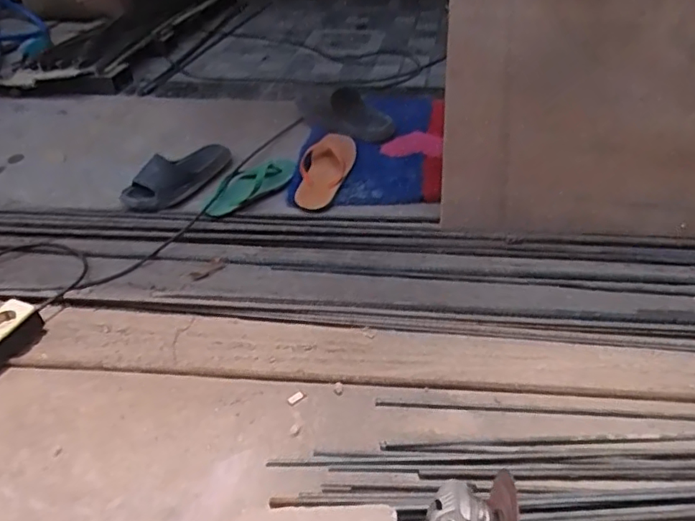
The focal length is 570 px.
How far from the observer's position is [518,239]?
1.054 meters

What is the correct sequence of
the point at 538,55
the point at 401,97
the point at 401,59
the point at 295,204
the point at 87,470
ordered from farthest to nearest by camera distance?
the point at 401,59
the point at 401,97
the point at 295,204
the point at 538,55
the point at 87,470

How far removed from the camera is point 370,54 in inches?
71.75

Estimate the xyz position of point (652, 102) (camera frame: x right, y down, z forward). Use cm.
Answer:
(53.6, -27.6, 100.0)

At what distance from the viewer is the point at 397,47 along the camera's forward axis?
1.865 m

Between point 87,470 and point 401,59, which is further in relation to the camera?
point 401,59

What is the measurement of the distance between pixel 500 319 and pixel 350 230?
0.360 meters

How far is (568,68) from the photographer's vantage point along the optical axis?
3.279 feet

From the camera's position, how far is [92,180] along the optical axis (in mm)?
1369

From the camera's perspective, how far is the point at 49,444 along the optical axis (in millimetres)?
764

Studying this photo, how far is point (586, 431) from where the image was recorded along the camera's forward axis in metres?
0.725

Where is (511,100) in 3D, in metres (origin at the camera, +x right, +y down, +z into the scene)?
(0.296, -0.288, 1.028)

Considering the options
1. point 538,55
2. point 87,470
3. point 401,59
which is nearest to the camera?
point 87,470

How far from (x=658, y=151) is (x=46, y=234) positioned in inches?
47.82

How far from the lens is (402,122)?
1368mm

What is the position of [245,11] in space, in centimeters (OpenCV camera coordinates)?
(-42.5, -103.3, 236.9)

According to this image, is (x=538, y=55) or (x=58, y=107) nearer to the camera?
(x=538, y=55)

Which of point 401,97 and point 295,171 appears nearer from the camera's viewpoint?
point 295,171

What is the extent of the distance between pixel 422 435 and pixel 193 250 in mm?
584

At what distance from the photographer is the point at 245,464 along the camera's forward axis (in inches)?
28.34

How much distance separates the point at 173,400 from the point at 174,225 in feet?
1.508

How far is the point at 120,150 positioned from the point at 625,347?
1207 mm

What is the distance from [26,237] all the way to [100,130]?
1.325ft
